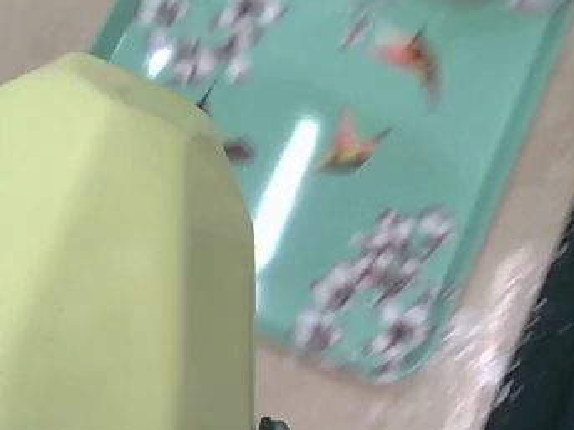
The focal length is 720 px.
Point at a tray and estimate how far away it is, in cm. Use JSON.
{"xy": [365, 74], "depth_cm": 53.2}
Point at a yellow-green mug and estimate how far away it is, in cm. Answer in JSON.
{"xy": [0, 380], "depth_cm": 8.4}
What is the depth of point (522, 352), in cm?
50.4
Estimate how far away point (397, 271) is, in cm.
50.8
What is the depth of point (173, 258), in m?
0.111
